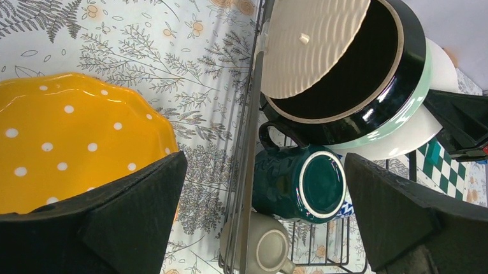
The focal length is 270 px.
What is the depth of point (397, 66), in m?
0.259
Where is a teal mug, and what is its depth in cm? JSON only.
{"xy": [300, 181], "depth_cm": 26.8}
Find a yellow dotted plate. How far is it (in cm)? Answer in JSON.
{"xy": [82, 132], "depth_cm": 26.1}
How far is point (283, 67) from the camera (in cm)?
28.2
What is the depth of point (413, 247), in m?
0.079
